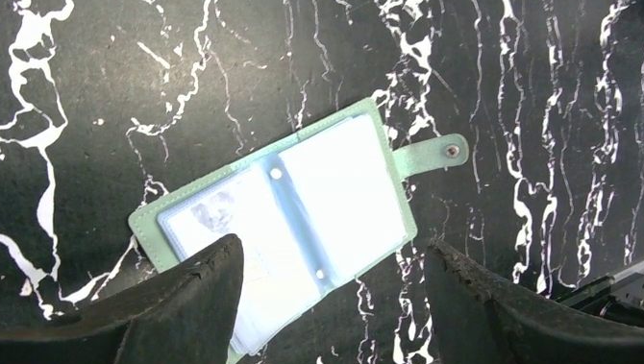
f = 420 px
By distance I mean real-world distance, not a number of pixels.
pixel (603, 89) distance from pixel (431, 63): 238 millimeters
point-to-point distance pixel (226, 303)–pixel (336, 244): 135 millimeters
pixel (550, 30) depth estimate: 358 millimeters
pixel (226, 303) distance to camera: 128 millimeters
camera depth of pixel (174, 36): 212 millimeters
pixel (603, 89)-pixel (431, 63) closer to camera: pixel (431, 63)
